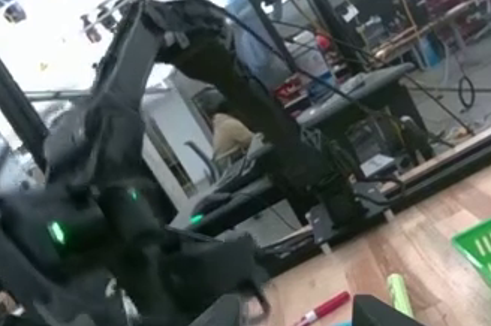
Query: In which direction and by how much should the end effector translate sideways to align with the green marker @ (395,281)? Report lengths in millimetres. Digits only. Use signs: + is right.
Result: 142
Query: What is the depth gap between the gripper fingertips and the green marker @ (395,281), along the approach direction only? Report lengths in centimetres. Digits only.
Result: 36.8
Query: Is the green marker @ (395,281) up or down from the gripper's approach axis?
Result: down
